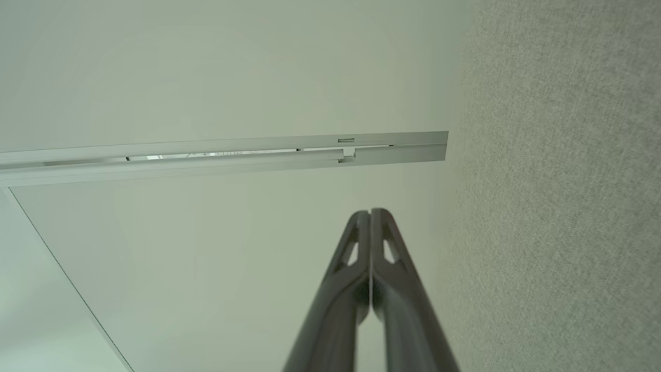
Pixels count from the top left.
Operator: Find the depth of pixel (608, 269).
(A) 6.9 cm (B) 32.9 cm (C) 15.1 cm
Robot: (C)
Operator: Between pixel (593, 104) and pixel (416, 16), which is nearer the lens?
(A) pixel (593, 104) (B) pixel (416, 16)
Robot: (A)
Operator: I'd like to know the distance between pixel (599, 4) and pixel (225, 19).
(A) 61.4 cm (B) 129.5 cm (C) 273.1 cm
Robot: (A)
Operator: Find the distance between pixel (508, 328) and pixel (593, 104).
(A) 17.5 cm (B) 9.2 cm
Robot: (A)
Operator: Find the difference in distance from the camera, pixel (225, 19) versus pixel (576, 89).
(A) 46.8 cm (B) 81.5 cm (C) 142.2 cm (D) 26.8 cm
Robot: (A)
